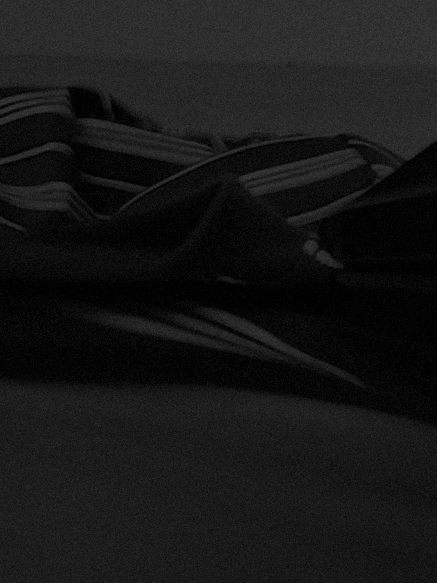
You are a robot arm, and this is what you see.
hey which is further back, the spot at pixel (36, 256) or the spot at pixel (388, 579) The spot at pixel (36, 256)
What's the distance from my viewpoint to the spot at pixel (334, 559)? 10 cm
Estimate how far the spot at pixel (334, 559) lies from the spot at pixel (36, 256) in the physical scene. 11 cm
